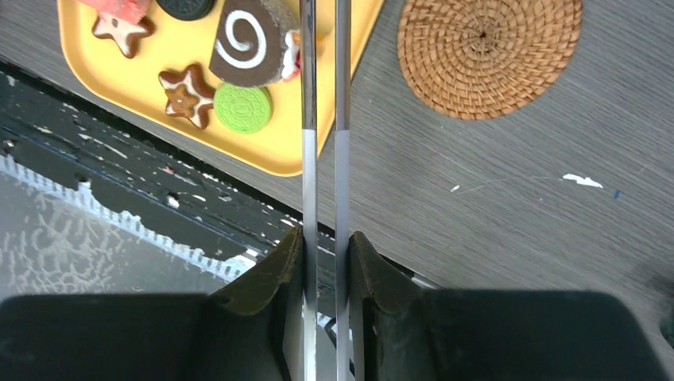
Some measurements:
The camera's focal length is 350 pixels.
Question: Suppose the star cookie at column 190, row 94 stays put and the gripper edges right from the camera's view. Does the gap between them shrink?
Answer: No

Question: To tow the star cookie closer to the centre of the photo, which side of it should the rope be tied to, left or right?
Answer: Right

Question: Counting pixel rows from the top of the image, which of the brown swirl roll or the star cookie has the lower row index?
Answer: The brown swirl roll

